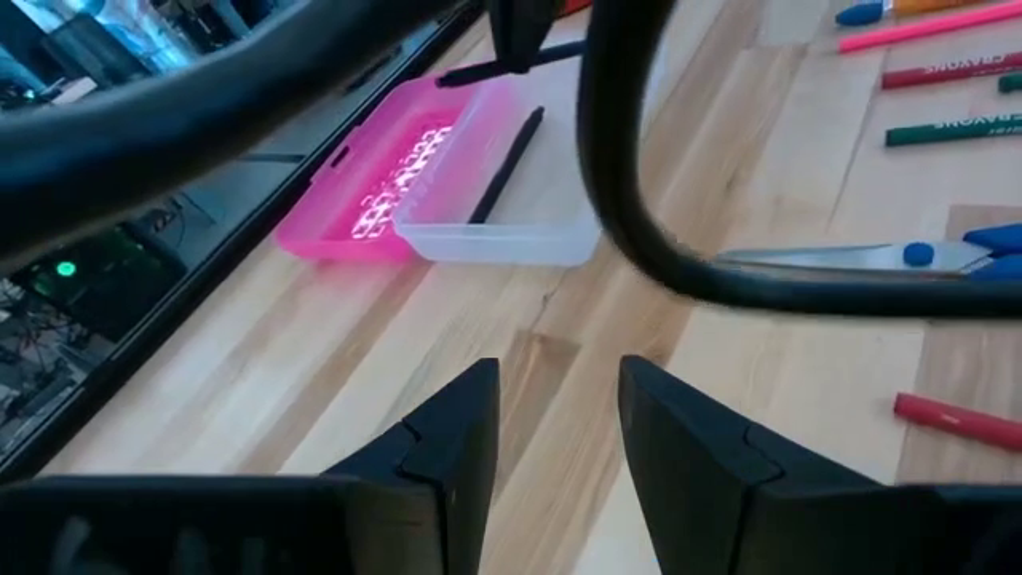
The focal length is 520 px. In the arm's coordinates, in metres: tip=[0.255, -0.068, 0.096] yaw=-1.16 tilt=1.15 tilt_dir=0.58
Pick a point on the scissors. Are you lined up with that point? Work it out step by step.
Scissors: at (984, 256)
Spot straight below the gripper: (656, 548)
Error right in the image ~ 0.145 m
Error up in the image ~ 0.085 m
Image right, in the arm's axes = (cos(yaw), sin(yaw)) = (cos(-1.16), sin(-1.16)) = (0.399, -0.917)
Image up, in the arm's axes = (-sin(yaw), cos(yaw)) = (0.917, 0.399)
Move = error right * image right + error up * image up = 0.145 * (0.399, -0.917) + 0.085 * (0.917, 0.399) = (0.136, -0.099) m
Goal = tip + move = (0.255, -0.068) + (0.136, -0.099) = (0.391, -0.167) m
Distance to move = sqrt(0.136**2 + (-0.099)**2) = 0.168 m
Lined up (within 0.02 m)? 0.168 >= 0.02, so no
